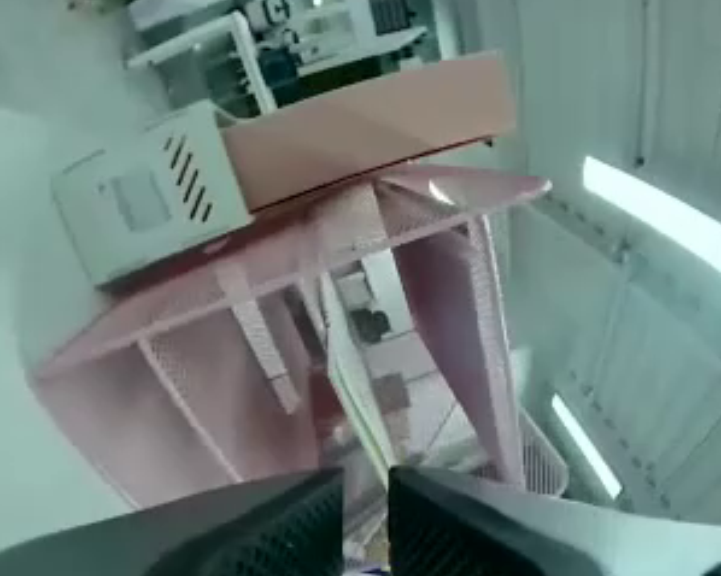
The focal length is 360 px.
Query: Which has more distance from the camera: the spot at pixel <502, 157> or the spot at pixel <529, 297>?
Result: The spot at pixel <529, 297>
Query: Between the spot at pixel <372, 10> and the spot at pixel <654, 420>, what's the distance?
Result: 5.07 m
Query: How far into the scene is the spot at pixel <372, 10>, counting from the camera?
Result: 3.67 m
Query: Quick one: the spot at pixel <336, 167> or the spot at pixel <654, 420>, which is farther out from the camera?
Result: The spot at pixel <654, 420>
